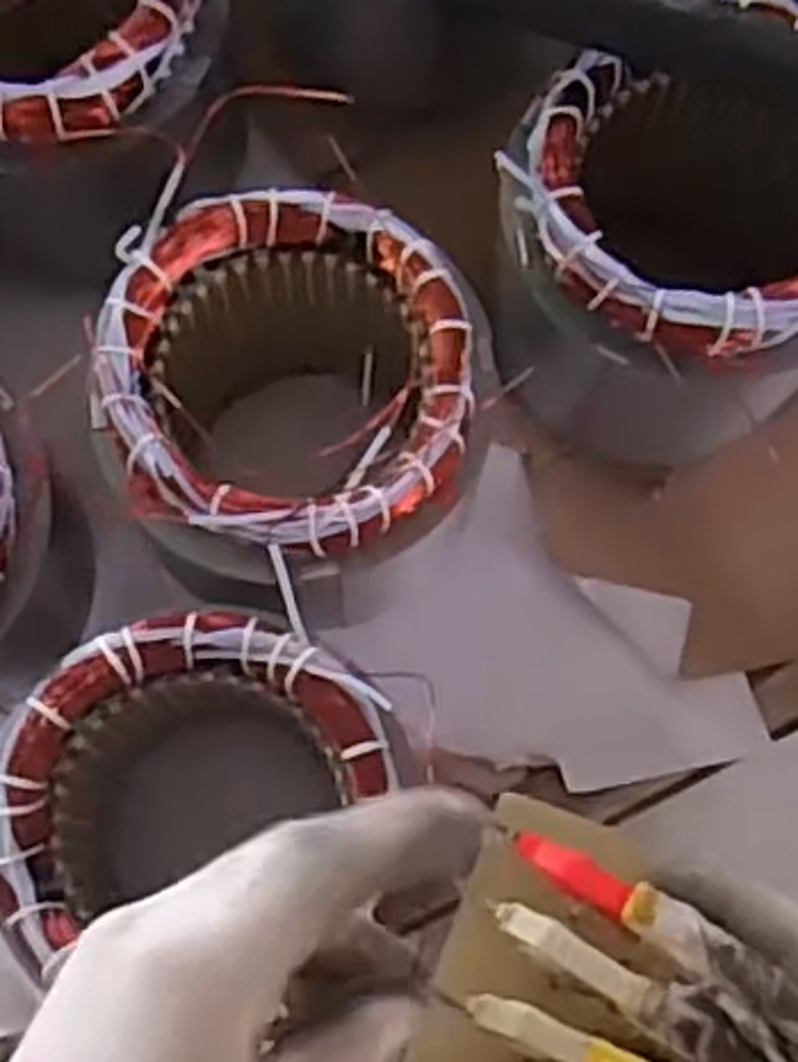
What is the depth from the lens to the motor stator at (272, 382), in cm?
53.3
